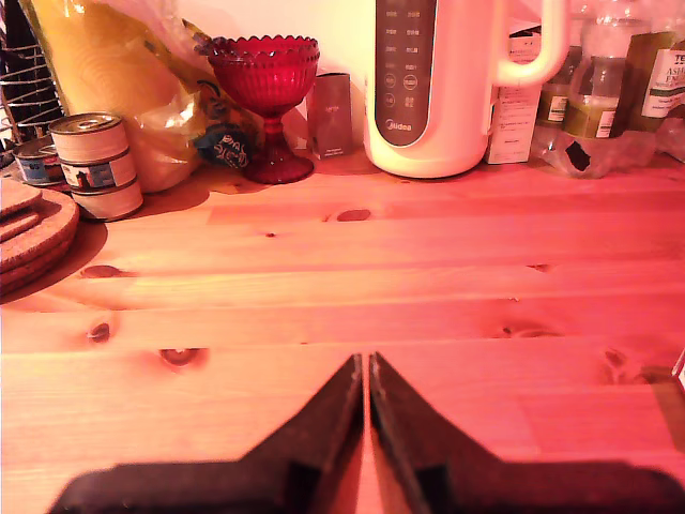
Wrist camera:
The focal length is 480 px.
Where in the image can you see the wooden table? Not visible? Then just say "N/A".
(321, 278)

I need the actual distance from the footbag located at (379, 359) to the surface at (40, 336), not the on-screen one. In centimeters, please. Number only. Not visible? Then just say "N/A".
N/A

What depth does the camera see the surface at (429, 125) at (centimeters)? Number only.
55.3

